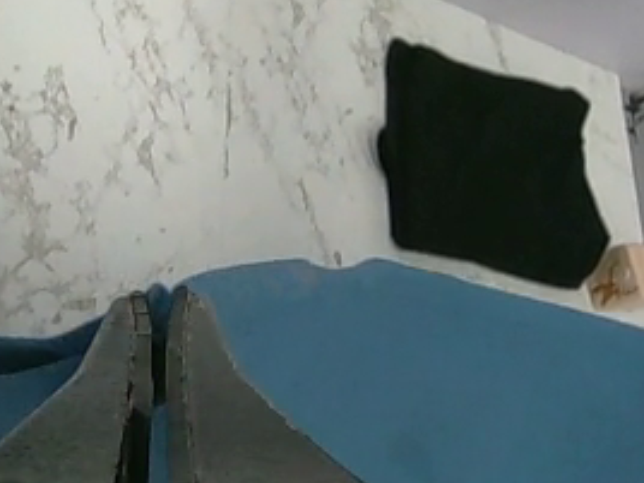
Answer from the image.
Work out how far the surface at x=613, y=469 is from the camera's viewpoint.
357 mm

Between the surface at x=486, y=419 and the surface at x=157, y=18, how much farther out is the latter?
437 mm

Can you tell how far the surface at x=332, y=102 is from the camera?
859 mm

